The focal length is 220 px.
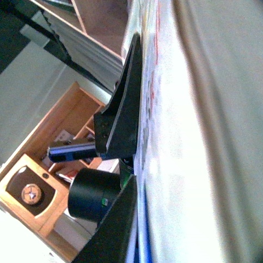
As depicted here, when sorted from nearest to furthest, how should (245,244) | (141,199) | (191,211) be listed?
1. (245,244)
2. (191,211)
3. (141,199)

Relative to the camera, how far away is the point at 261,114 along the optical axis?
7.9cm

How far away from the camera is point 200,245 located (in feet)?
0.199

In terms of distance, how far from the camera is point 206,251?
58mm

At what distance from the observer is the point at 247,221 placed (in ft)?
0.182

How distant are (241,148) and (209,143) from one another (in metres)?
0.012

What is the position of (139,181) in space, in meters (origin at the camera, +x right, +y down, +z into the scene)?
(0.004, 0.023, 0.102)

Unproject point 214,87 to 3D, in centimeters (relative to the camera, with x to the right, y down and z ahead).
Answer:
(3.0, -1.6, 7.8)

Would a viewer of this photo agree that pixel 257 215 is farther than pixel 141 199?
No

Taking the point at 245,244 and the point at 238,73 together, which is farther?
the point at 238,73

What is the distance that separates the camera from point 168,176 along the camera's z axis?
0.236 feet

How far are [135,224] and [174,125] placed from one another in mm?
36

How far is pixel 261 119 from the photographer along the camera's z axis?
7.8 centimetres

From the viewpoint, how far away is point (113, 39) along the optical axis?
0.767m

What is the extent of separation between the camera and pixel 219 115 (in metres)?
0.070

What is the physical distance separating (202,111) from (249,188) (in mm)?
26
